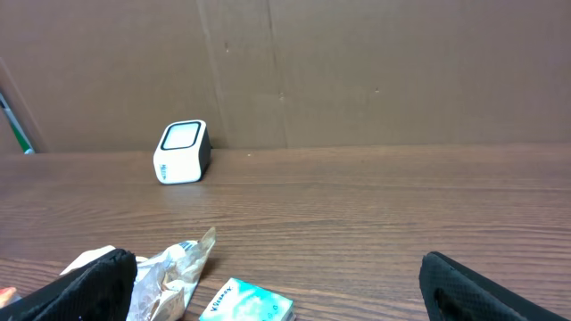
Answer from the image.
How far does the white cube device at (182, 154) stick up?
8.6 centimeters
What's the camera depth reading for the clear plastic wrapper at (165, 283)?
30.4 centimeters
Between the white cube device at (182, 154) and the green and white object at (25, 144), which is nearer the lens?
the white cube device
